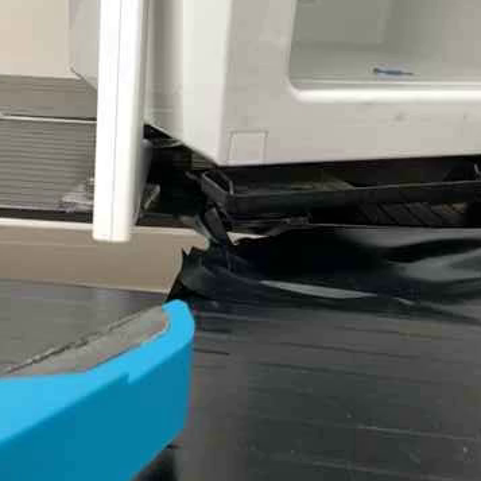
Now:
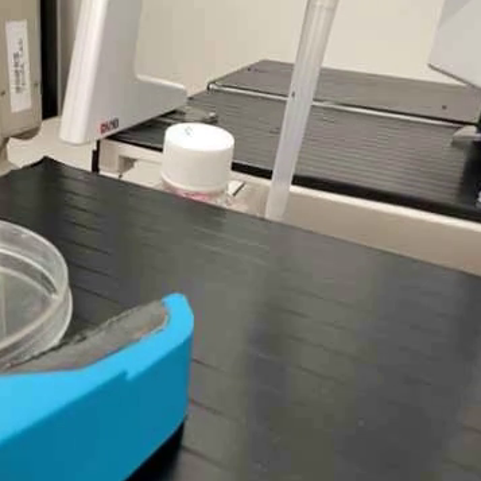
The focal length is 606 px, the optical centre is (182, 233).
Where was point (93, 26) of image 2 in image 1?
out of view
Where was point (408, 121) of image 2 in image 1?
[62, 124]
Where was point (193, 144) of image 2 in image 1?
out of view
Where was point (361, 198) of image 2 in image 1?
out of view
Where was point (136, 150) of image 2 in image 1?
out of view
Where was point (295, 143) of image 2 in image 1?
out of view
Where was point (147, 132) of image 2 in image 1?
out of view
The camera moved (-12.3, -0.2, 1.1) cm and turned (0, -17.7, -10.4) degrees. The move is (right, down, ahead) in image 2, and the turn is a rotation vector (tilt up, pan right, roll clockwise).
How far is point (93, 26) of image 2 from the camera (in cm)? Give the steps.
Same point in image 1: out of view, so can't triangulate
Depth ≈ 37.0 cm
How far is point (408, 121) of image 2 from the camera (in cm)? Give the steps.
Same point in image 1: (62, 124)
Lens distortion: small
Without the rotation = (62, 124) rotated by (0, 17.7, 10.4) degrees = (272, 122)
Parallax in x = 272 − 408 = -136 px
Pixels from centre = 272 − 182 = 90 px
Depth = (focal length × move right − pixels from centre × move ahead) ÷ parallax = (606 × (-12.3) − 90 × 1.1) ÷ (-136) = (-7453.8 − 99) ÷ (-136) = -7552.8 ÷ (-136) = 55.5 cm
